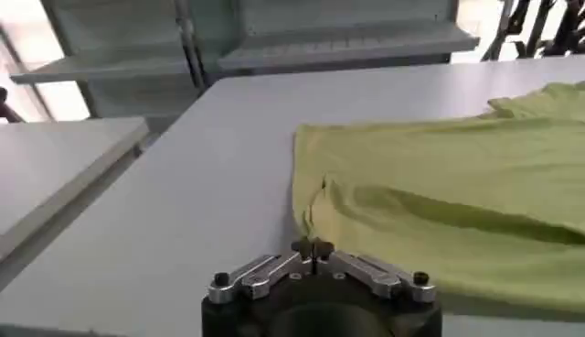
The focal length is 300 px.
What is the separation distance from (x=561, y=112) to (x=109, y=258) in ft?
1.916

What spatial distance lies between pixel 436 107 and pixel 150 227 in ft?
1.418

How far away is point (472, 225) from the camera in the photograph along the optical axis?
263 millimetres

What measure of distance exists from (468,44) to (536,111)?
683 mm

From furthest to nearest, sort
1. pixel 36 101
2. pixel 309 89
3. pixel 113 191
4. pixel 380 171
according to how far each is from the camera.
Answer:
pixel 36 101, pixel 309 89, pixel 113 191, pixel 380 171

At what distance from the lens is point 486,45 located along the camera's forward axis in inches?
51.70

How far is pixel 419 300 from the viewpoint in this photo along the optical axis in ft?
0.431

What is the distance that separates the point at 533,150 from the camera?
13.69 inches

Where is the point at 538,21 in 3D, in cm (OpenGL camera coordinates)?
(82.9, 50.8, -101.3)

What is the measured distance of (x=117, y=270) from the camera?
0.274 metres

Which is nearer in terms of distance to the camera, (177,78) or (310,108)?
(310,108)

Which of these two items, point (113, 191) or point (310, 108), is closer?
point (113, 191)

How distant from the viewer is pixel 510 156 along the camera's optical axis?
345 millimetres

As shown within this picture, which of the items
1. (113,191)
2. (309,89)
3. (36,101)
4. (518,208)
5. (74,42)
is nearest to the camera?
(518,208)

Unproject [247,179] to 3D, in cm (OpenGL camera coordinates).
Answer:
(-5.6, -0.9, -36.8)

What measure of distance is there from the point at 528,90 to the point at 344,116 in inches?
11.83

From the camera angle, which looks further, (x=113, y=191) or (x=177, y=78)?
(x=177, y=78)

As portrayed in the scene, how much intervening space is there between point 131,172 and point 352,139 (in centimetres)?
30.8

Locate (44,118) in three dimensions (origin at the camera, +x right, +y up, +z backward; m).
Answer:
(-1.817, 0.392, -2.183)

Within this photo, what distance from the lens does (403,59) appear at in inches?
51.75

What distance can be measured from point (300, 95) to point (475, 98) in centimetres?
29.5

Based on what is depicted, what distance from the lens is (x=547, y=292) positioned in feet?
0.677

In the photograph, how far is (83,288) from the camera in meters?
0.262
